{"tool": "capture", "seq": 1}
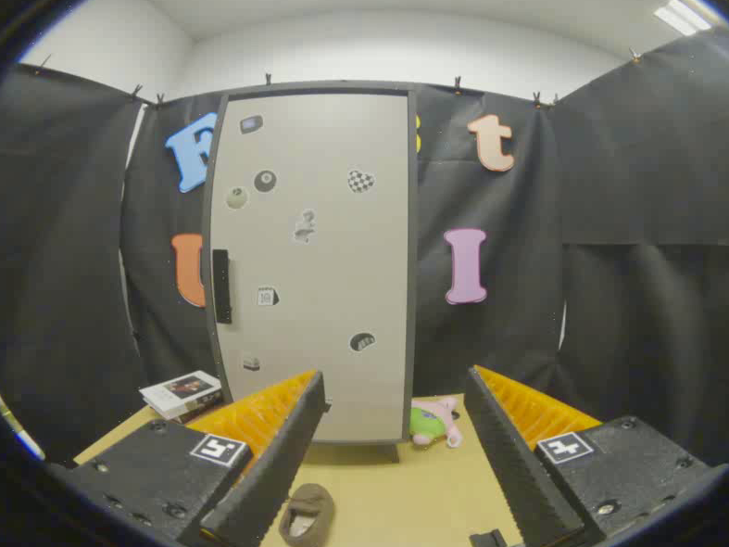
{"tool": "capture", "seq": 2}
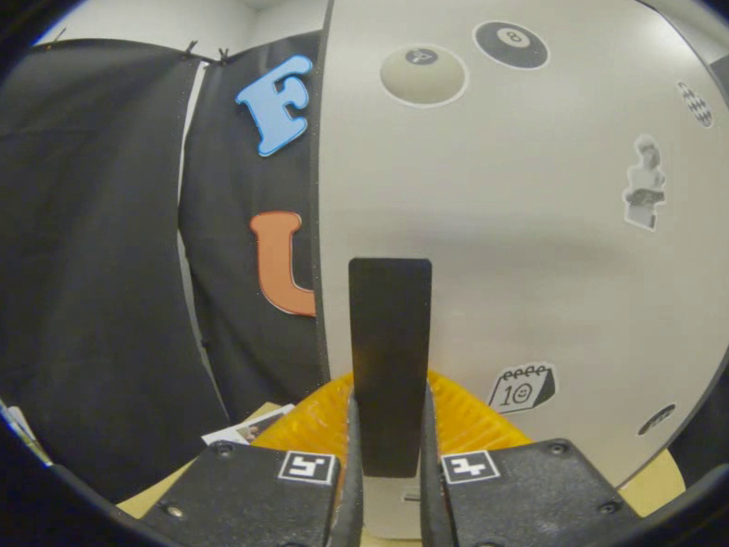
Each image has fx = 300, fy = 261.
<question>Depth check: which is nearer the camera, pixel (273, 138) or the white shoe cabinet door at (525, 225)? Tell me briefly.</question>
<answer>The white shoe cabinet door at (525, 225) is closest.</answer>
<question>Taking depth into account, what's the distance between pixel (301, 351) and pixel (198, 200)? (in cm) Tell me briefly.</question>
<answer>About 66.5 cm apart.</answer>
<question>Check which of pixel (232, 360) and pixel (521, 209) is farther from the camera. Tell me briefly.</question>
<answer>Pixel (232, 360) is the farther one.</answer>
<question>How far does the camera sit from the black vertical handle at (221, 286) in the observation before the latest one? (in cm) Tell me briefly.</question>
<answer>About 50.8 cm.</answer>
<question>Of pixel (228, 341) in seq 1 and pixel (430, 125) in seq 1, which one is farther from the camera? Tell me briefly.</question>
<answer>The farther one is pixel (430, 125) in seq 1.</answer>
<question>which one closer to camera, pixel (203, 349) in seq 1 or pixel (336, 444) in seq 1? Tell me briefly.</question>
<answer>I'd say pixel (336, 444) in seq 1.</answer>
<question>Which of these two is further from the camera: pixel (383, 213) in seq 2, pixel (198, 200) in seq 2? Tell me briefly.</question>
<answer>It's pixel (198, 200) in seq 2.</answer>
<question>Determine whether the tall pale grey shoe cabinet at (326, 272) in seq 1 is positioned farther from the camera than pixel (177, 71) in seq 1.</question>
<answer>No</answer>
